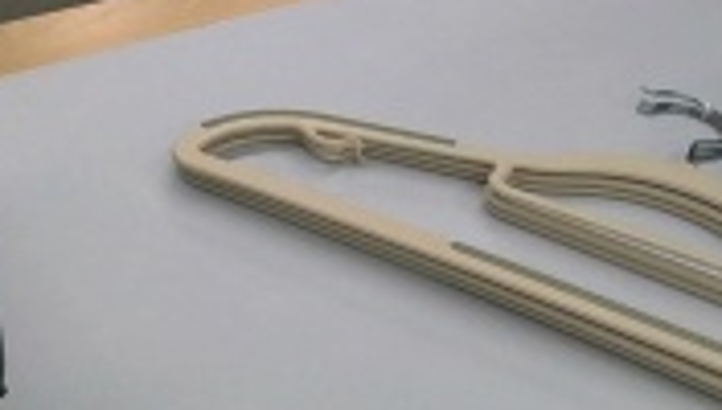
What's the camera's distance to the surface at (18,47)? (in mm) Reply in plain English. Its depth is about 520 millimetres.
Next: the surface at (387,6) or the surface at (121,383), which is closer to the camera? Reply in plain English. Should be the surface at (121,383).
Give me the range from the camera to the surface at (629,362). (in mm) Reply in plain English. Roughly 346 millimetres.
What's nearer the camera in this picture, the surface at (695,84) or the surface at (461,399)? Reply in plain English. It looks like the surface at (461,399) is nearer.
Tell me the distance from the viewpoint to the surface at (625,350). (in mm) Reply in plain English. I'd say 344 millimetres.
Let me check the distance from the surface at (121,383) to the surface at (387,6). (in mm) Reply in plain English. Approximately 334 millimetres.
